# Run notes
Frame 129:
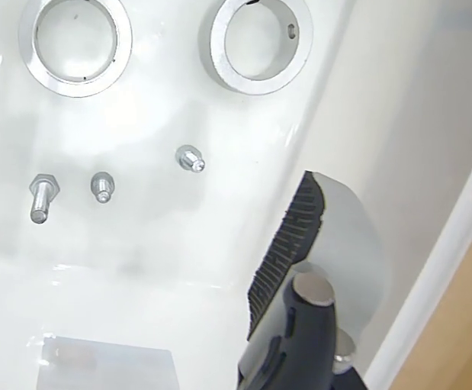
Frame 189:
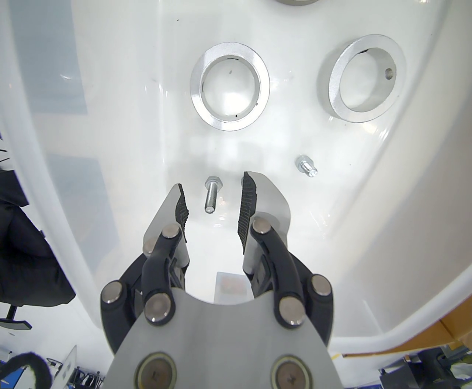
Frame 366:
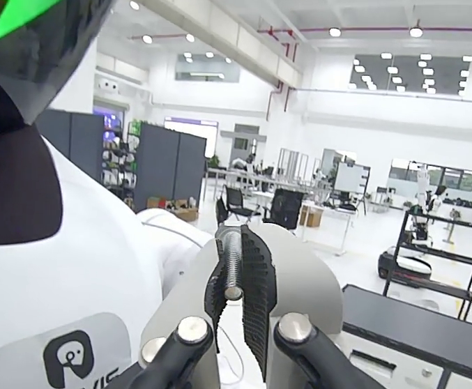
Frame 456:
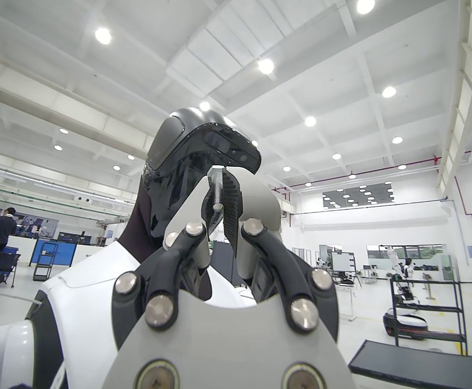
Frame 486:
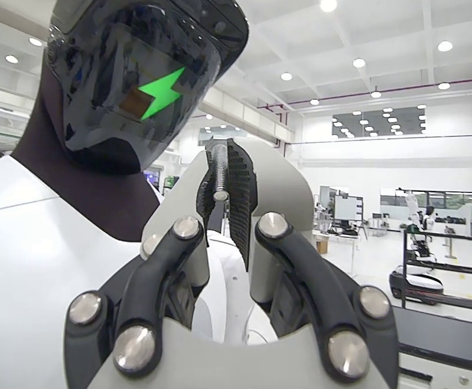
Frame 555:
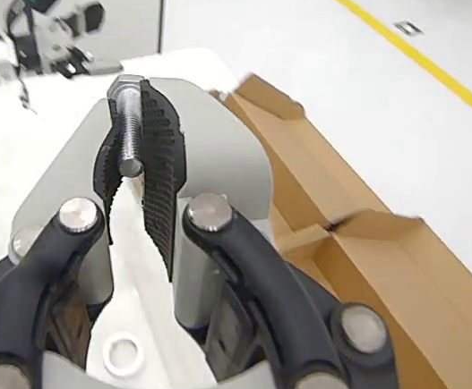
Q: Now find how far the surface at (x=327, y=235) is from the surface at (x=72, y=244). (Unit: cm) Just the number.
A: 58.8
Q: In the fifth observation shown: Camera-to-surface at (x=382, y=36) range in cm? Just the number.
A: 436.4
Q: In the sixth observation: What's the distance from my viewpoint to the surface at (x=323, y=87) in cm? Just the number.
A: 212.5
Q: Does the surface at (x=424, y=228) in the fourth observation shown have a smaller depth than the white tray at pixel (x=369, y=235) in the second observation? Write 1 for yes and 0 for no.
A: 0
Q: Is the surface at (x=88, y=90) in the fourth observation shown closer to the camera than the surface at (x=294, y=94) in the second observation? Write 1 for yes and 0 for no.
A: 0
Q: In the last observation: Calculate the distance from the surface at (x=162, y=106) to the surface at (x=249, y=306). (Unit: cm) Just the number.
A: 5.7
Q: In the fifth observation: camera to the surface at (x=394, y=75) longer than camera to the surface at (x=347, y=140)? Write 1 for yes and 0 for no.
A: 0
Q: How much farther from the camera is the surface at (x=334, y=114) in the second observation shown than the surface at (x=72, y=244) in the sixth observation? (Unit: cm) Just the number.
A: 4.0
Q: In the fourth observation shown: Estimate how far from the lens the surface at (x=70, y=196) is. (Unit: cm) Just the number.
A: 584.8
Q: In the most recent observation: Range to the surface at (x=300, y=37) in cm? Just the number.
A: 235.6
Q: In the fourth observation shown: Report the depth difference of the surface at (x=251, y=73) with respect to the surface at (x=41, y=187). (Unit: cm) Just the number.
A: -182.1
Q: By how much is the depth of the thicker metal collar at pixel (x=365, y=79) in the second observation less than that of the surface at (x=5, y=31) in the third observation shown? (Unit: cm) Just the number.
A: 10.7
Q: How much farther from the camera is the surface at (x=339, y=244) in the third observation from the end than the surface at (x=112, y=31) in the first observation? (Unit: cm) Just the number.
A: 607.9
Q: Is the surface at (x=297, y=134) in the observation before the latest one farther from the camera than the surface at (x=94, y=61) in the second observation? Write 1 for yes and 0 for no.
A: 1
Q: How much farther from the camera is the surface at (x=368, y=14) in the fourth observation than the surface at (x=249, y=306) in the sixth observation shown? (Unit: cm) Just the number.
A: 244.3
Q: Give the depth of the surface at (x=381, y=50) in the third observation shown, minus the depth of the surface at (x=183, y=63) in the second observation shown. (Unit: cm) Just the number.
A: 647.4
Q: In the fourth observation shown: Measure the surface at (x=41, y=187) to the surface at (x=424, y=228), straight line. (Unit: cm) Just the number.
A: 1101.8
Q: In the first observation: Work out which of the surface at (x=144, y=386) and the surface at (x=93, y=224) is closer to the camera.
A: surface at (x=144, y=386)
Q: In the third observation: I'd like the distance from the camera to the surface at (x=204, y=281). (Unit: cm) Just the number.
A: 10.6
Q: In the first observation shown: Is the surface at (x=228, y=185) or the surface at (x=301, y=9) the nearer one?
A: surface at (x=301, y=9)
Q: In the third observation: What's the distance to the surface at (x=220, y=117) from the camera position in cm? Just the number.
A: 699.8
